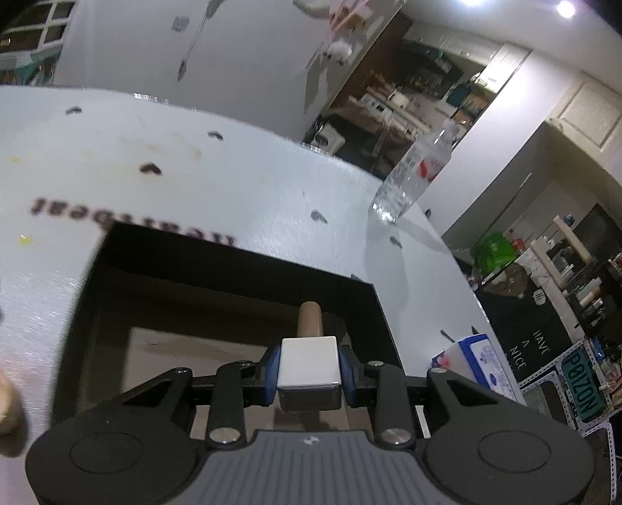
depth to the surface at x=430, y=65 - 213.8 cm
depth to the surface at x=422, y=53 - 198.3 cm
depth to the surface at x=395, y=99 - 225.0 cm
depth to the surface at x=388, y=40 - 225.2 cm
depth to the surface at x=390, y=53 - 238.1 cm
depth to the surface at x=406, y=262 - 45.3 cm
